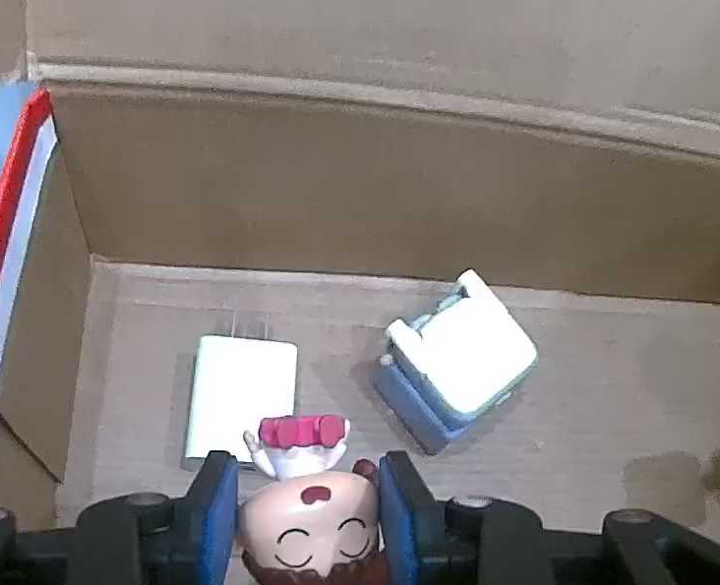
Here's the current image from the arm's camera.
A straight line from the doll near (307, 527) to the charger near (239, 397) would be 5.1in long.
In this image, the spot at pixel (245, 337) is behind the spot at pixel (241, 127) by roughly 2.7in.
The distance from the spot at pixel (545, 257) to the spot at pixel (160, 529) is 9.0in.
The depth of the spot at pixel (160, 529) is 4.2in.
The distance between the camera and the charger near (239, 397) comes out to 10.2in.
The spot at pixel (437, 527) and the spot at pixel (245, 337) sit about 7.7in from each other.
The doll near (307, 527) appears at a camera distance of 5.3in.
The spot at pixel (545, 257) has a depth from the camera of 11.8in.
